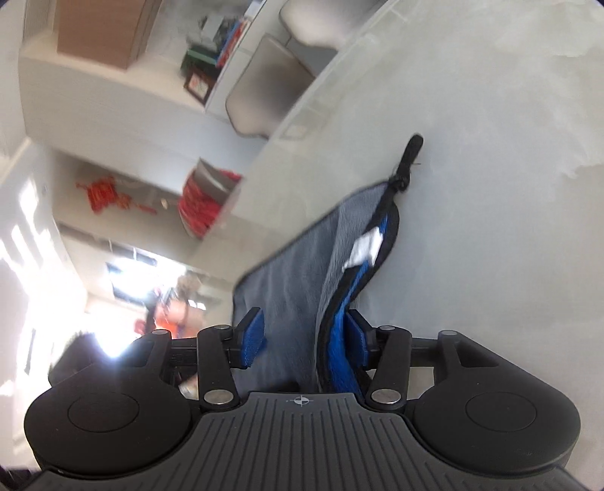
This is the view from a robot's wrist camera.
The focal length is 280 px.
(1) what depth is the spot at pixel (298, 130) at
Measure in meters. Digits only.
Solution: 0.41
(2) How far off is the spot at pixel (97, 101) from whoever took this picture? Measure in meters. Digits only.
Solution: 1.15
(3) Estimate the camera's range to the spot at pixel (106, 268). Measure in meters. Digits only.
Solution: 3.06
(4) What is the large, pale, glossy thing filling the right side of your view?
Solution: It looks like a tabletop with a pale, marbled surface.
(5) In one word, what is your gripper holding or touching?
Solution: Pouch
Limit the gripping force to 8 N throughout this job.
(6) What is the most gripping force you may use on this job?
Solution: The gripping force may be at most 8 N.
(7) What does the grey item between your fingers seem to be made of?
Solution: It seems to be made of fabric.
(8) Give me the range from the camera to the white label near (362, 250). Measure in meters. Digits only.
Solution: 0.15
